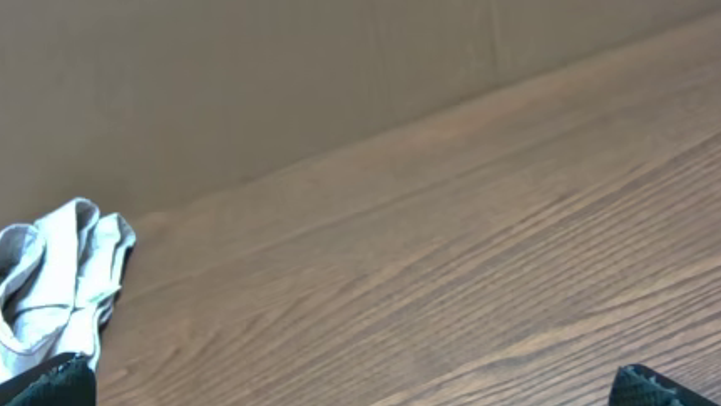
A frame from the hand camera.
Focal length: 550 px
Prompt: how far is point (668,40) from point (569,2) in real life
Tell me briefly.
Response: ~138 mm

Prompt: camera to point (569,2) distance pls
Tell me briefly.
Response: Depth: 667 mm.

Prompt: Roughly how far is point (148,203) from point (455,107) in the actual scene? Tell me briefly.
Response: About 374 mm, straight-line.

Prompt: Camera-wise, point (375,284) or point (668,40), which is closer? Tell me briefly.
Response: Looks like point (375,284).

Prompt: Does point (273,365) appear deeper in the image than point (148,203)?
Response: Nope.

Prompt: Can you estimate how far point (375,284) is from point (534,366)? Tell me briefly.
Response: 134 mm

